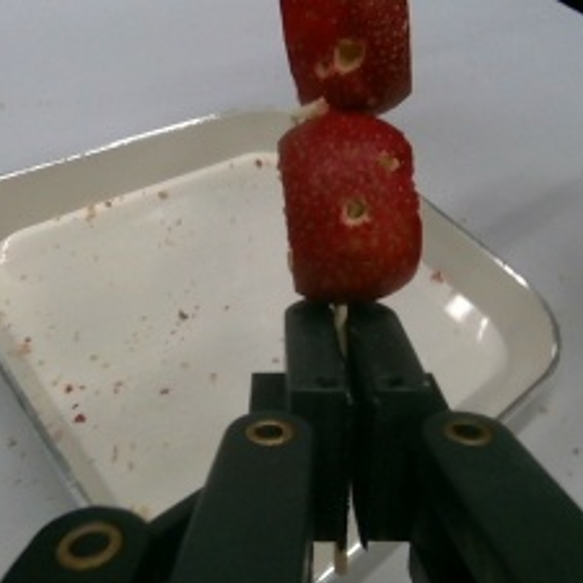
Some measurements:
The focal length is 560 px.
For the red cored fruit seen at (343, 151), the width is 21 millimetres.
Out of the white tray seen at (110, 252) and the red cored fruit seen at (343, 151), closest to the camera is the red cored fruit.
